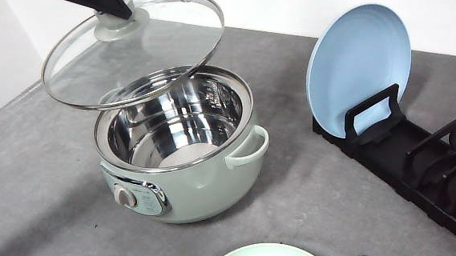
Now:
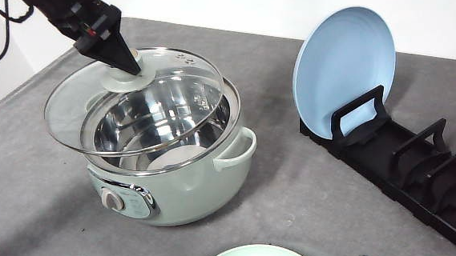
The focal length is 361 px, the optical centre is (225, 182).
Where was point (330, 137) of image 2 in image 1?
[343, 136]
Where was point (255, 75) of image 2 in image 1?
[267, 73]
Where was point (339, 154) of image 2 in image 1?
[352, 153]
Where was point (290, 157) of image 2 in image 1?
[302, 155]
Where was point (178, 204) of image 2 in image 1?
[190, 201]
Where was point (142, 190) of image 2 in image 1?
[154, 186]
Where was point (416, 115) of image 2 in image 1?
[432, 114]
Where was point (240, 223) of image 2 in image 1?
[251, 221]
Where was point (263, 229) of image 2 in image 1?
[274, 227]
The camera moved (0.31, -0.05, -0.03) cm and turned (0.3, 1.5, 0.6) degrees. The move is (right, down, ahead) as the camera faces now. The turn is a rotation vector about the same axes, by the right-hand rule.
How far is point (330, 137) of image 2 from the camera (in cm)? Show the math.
Match in image 1: (343, 136)
Lens distortion: small
Without the rotation = (343, 136) rotated by (-0.3, -1.5, -0.6) degrees = (332, 137)
Disparity in x = 332 − 330 = 2 px, too small to triangulate
Depth ≈ 59.0 cm
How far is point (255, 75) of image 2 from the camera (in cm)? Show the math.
Match in image 1: (267, 73)
Lens distortion: small
Without the rotation = (267, 73) rotated by (-0.3, -1.5, -0.6) degrees = (256, 75)
Disparity in x = 256 − 255 = 1 px, too small to triangulate
Depth ≈ 78.7 cm
